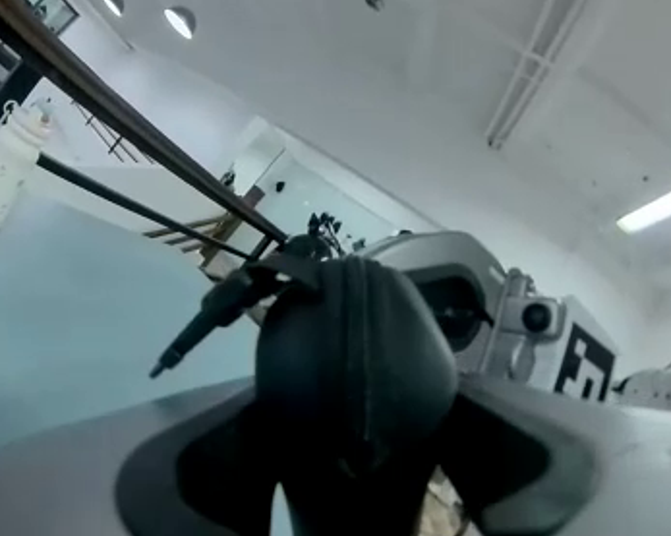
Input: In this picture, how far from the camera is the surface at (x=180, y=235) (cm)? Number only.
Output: 316.9
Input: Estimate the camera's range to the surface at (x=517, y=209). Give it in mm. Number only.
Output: 3057
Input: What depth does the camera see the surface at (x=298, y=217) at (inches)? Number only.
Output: 217.4
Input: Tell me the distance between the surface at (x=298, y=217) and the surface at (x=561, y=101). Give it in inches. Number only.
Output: 179.5
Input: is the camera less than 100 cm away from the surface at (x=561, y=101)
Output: Nope.
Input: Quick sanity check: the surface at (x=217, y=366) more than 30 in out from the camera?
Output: Nope.
